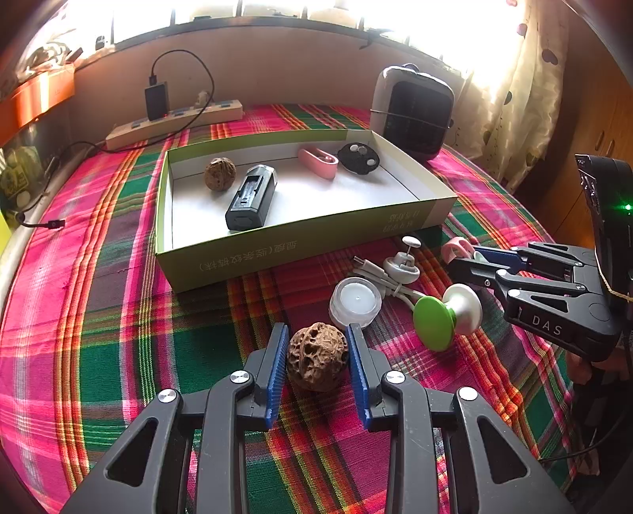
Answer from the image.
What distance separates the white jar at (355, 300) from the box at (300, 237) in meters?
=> 0.050 meters
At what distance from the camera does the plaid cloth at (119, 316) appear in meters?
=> 0.116 meters
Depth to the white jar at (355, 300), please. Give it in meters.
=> 0.129 meters
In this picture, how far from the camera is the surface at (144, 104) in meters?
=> 0.320 meters
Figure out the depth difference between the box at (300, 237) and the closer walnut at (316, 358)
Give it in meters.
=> 0.046 meters
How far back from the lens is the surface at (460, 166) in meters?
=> 0.363 meters
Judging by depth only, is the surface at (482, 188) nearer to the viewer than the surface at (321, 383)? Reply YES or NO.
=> NO
